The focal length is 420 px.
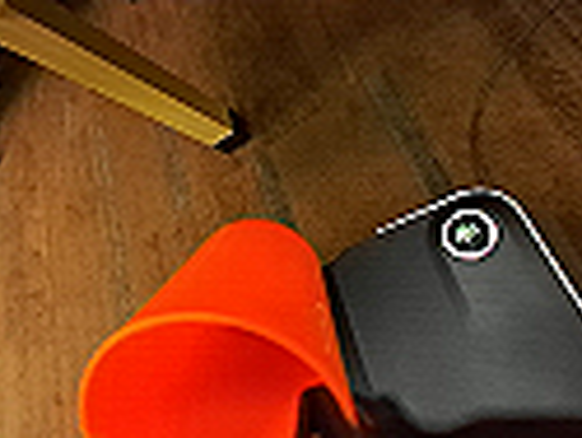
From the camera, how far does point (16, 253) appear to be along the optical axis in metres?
1.78

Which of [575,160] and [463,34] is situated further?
[463,34]

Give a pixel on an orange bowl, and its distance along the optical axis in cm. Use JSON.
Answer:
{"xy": [221, 351], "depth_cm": 17.0}

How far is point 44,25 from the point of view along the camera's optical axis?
610 millimetres

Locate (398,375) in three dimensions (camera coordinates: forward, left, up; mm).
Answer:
(462, -116, -169)

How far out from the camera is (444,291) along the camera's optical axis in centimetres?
45.8

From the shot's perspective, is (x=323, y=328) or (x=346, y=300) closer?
(x=323, y=328)

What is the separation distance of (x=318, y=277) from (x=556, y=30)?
2.489 ft

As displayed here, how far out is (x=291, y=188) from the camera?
97.2cm

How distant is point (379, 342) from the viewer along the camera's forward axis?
487 millimetres

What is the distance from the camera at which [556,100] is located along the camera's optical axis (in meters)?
0.70

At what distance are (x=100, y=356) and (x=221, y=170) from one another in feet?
3.33

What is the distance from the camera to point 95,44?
0.70m

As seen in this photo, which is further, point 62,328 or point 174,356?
point 62,328

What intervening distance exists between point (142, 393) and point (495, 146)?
0.74m

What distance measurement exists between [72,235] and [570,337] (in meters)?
1.56

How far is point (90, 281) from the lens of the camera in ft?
4.58

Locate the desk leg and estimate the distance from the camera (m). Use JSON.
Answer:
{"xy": [118, 76], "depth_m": 0.747}

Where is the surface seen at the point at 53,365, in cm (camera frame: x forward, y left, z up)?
(143.3, 83.3, -51.7)
